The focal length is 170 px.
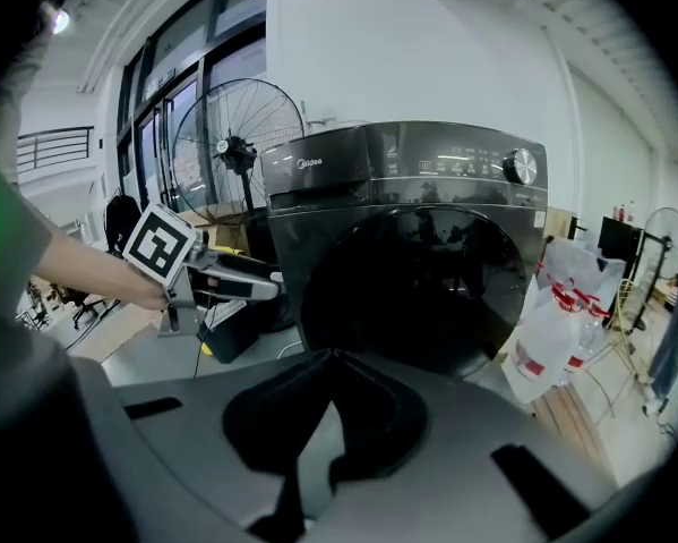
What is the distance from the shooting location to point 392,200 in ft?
0.862

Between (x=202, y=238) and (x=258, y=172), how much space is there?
113.5 cm

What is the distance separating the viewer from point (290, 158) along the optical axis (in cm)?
26.7

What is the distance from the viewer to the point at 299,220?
1.028 feet

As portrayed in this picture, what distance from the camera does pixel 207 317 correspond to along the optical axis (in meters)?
0.664

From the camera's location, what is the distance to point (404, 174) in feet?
0.793

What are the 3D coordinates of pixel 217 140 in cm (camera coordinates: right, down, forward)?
(-118.0, -128.7, 119.5)

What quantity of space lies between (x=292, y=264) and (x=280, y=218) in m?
0.103

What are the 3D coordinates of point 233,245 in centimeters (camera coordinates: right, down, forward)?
(-83.8, -20.5, 122.1)

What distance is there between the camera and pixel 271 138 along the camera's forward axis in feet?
2.861

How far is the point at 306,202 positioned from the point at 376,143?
0.157m

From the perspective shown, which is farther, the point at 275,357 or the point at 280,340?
the point at 280,340

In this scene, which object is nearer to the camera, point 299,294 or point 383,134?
point 383,134

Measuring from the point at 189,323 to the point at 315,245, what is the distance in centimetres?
24.7

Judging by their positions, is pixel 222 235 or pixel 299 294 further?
pixel 222 235

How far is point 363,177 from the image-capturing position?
257 millimetres

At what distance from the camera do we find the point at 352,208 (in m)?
0.281
